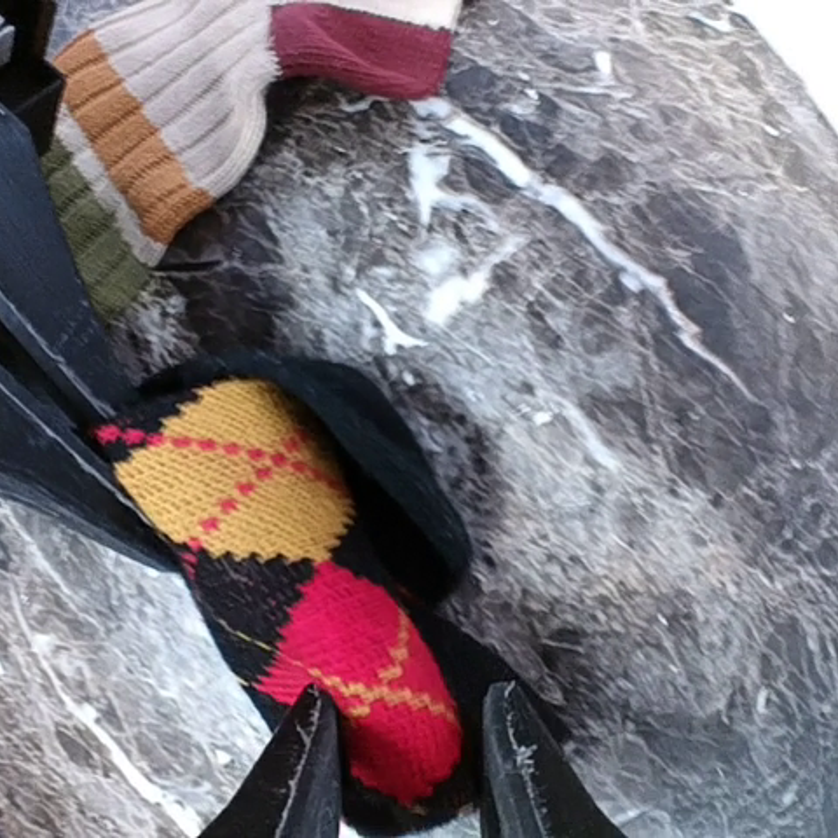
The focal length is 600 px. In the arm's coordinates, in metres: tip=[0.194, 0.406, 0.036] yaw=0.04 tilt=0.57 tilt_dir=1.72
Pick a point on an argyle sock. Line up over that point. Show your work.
Argyle sock: at (261, 489)
Going straight down, the gripper lands at: (412, 722)
Error right in the image ≈ -0.021 m
Error up in the image ≈ 0.040 m
Image right, in the arm's axes = (cos(yaw), sin(yaw)) = (cos(0.04), sin(0.04)) = (0.999, 0.040)
Image up, in the arm's axes = (-sin(yaw), cos(yaw)) = (-0.040, 0.999)
Move = error right * image right + error up * image up = -0.021 * (0.999, 0.040) + 0.040 * (-0.040, 0.999) = (-0.023, 0.039) m
Target = tip + move = (0.194, 0.406) + (-0.023, 0.039) = (0.171, 0.445) m
Distance to move = sqrt((-0.023)^2 + 0.039^2) = 0.045 m
Lined up before moving (within 0.02 m)? 0.045 >= 0.02, so no
